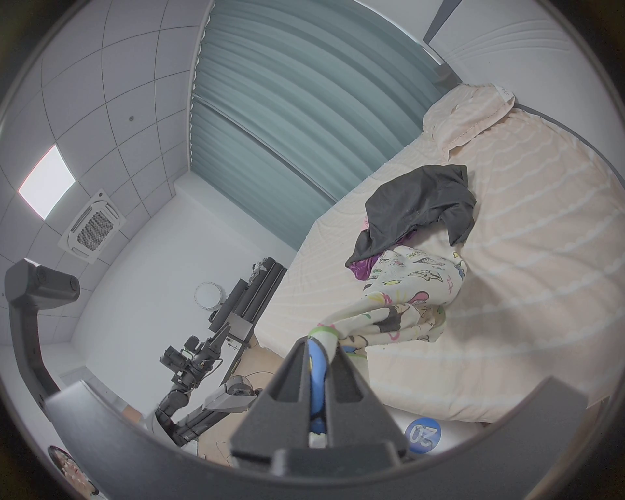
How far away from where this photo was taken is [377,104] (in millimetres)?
1074

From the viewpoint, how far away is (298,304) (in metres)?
0.923

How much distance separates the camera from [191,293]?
8.393ft

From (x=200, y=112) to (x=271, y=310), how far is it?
2.736m

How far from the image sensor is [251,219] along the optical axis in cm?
313.3

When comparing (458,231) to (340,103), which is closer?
(458,231)

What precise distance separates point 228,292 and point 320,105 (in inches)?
122.42

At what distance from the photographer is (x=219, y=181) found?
270.8cm

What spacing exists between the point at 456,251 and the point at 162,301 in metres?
3.654

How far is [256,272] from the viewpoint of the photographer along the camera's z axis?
2967mm

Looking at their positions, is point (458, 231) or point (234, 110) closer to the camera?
point (458, 231)

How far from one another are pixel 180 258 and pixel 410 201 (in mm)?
3488

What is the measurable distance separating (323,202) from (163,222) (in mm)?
3077

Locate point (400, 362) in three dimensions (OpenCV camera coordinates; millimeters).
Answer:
(187, 235, 290)

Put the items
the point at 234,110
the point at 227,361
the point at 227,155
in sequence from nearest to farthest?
the point at 234,110 → the point at 227,155 → the point at 227,361

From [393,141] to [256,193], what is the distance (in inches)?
81.46

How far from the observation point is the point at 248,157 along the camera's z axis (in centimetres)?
203.8

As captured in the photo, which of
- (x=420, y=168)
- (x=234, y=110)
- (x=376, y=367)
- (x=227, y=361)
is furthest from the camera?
(x=227, y=361)

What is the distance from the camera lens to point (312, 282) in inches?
38.10

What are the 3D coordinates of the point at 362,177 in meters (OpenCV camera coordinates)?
(0.540, -0.772, 1.676)

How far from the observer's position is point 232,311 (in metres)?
2.510

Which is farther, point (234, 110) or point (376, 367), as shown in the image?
point (234, 110)

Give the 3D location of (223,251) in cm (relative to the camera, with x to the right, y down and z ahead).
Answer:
(-169.6, 2.3, 303.1)
